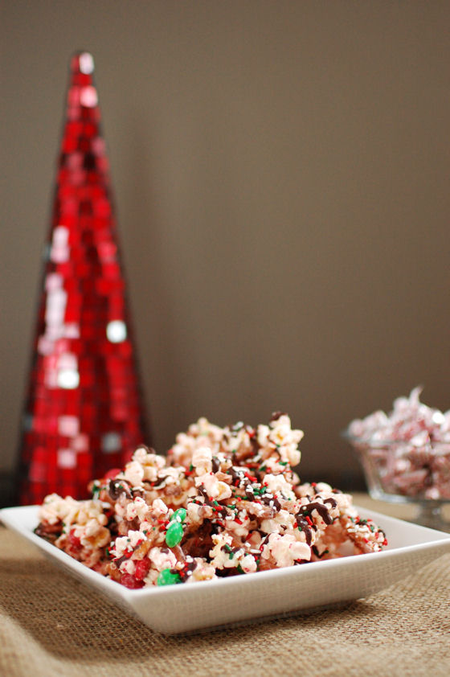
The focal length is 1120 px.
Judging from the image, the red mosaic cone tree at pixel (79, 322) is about thirteen inches long.
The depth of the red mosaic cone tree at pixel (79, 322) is thirty-three inches.
